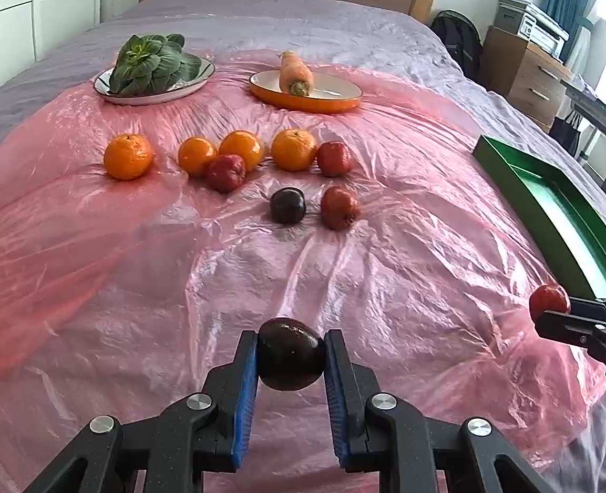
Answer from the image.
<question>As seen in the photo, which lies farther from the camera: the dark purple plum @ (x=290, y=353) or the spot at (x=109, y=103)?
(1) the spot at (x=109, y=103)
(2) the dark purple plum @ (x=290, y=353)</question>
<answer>1</answer>
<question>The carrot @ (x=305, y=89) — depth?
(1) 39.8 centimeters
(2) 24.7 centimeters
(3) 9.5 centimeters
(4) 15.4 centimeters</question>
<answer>1</answer>
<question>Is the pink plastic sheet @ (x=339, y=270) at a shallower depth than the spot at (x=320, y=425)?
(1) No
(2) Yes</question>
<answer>1</answer>
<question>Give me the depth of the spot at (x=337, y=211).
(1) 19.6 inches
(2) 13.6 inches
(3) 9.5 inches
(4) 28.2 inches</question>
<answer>3</answer>
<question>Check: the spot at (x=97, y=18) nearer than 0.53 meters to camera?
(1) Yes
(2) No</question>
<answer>2</answer>
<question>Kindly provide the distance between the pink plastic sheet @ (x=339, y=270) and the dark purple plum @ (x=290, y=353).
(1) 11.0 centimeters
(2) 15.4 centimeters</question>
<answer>1</answer>
